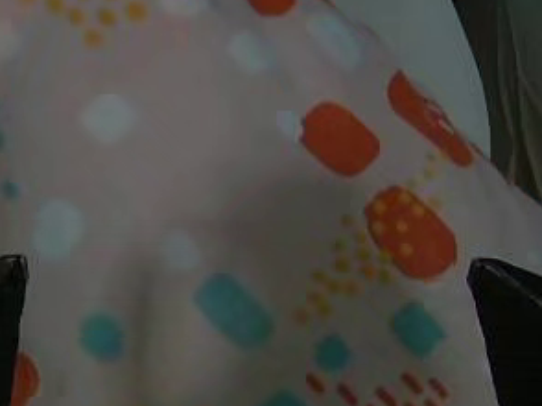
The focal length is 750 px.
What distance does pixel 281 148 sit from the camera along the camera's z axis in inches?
10.80

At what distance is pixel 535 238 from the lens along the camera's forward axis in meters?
0.301

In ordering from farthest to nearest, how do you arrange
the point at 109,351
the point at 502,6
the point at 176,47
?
the point at 502,6, the point at 176,47, the point at 109,351

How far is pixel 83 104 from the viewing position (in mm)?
262

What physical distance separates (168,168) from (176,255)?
0.102ft

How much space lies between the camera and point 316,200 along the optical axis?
0.887 ft

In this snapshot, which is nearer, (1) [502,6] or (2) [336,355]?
(2) [336,355]

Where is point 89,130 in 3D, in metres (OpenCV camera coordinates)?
(-0.064, -0.026, 0.259)

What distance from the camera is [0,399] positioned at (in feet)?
0.305

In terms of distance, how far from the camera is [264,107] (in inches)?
10.96

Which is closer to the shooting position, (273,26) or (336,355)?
(336,355)

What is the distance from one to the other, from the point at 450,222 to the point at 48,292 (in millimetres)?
146

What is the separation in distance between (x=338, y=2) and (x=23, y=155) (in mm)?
220

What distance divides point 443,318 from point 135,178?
0.118 m

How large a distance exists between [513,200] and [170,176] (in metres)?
0.136

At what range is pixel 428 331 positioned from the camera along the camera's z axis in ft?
0.882

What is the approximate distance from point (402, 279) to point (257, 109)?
0.080 meters

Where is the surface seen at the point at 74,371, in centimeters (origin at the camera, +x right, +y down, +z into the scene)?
(-6.5, 5.6, 24.3)

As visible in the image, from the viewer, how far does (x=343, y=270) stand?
0.266 meters

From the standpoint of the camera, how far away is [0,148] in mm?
251

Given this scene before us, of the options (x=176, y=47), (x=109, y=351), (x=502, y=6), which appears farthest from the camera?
(x=502, y=6)

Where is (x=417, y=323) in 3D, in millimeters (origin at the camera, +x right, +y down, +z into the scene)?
(50, 42, 269)
